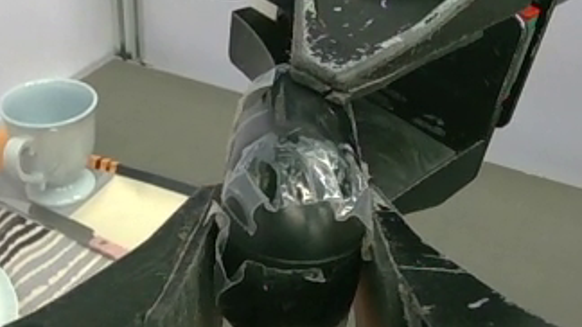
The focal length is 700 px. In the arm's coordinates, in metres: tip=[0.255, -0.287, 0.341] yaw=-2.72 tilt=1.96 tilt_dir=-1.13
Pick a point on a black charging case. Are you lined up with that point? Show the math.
Black charging case: pixel (291, 173)
Where the gripper would land if lowered straight down: (286, 202)
Offset right in the picture: about 0.002 m
Offset up in the picture: about -0.026 m, after correcting for the viewing angle (in raw pixels, the point is above the landing spot)
Picture right, in the arm's axes = (cos(yaw), sin(yaw)) = (cos(-2.72), sin(-2.72)) = (-0.912, -0.409)
Picture up, in the arm's axes = (-sin(yaw), cos(yaw)) = (0.409, -0.912)
Move = offset right * picture right + offset up * picture up = 0.002 * (-0.912, -0.409) + (-0.026) * (0.409, -0.912) = (-0.012, 0.023) m
New position = tip + move = (0.255, -0.287) + (-0.012, 0.023) = (0.243, -0.264) m
Distance to move = sqrt((-0.012)^2 + 0.023^2) = 0.026 m
Lined up (within 0.02 m)? 0.026 >= 0.02, so no
